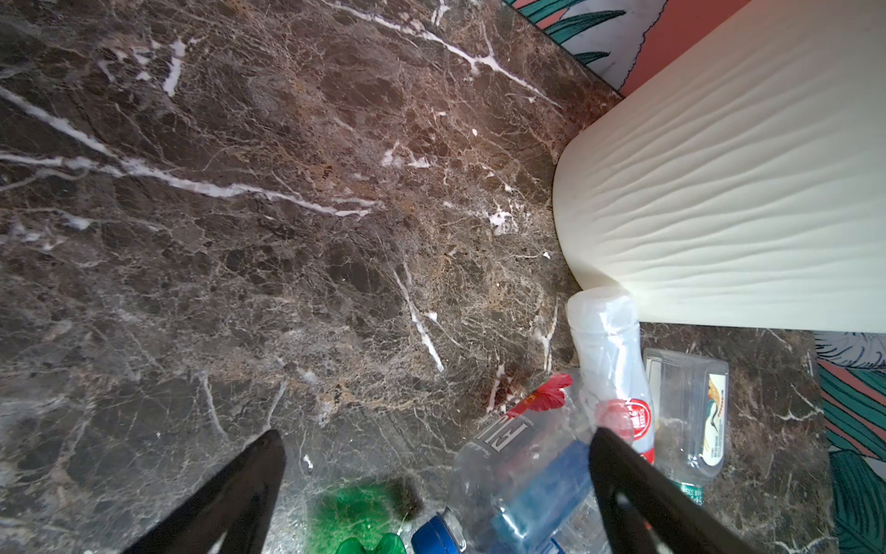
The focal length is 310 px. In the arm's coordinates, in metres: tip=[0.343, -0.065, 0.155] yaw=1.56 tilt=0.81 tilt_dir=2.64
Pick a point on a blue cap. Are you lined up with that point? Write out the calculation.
Blue cap: at (438, 537)
Going straight down, the gripper lands at: (345, 389)
Error right in the picture ≈ 0.054 m
Error up in the picture ≈ -0.079 m
Picture right, in the arm's axes = (cos(yaw), sin(yaw)) = (cos(1.56), sin(1.56)) = (0.011, 1.000)
Picture up, in the arm's axes = (-sin(yaw), cos(yaw)) = (-1.000, 0.011)
Move = error right · picture right + error up · picture up = 0.054 · (0.011, 1.000) + (-0.079) · (-1.000, 0.011) = (0.080, 0.053) m
New position = tip + move = (0.343, -0.065) + (0.080, 0.053) = (0.423, -0.012) m
Distance to move = √(0.080² + 0.053²) = 0.096 m
Lined up (within 0.02 m)? 0.096 ≥ 0.02, so no
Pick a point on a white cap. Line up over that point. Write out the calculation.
White cap: at (601, 310)
Going straight down, the gripper lands at: (345, 389)
Error right in the picture ≈ 0.196 m
Error up in the picture ≈ 0.055 m
Picture right, in the arm's axes = (cos(yaw), sin(yaw)) = (cos(1.56), sin(1.56)) = (0.011, 1.000)
Picture up, in the arm's axes = (-sin(yaw), cos(yaw)) = (-1.000, 0.011)
Move = error right · picture right + error up · picture up = 0.196 · (0.011, 1.000) + 0.055 · (-1.000, 0.011) = (-0.053, 0.197) m
New position = tip + move = (0.343, -0.065) + (-0.053, 0.197) = (0.290, 0.132) m
Distance to move = √((-0.053)² + 0.197²) = 0.204 m
Lined up before the move (within 0.02 m)? 0.204 ≥ 0.02, so no
